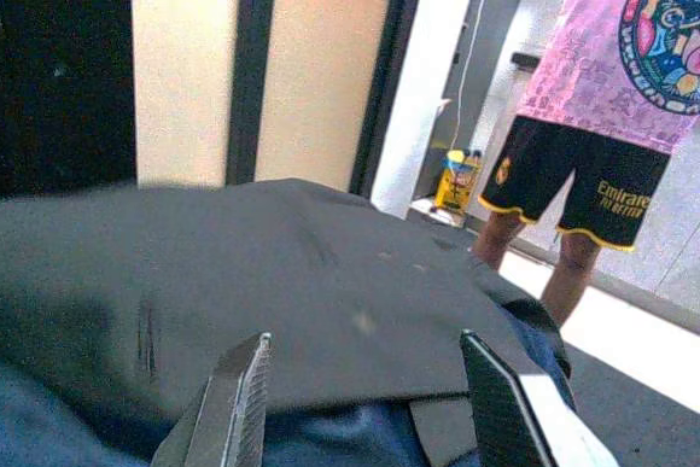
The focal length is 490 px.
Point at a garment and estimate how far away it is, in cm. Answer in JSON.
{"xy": [618, 174], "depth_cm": 97.7}
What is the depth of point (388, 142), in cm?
102.3
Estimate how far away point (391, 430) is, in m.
0.16
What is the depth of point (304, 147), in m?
0.92
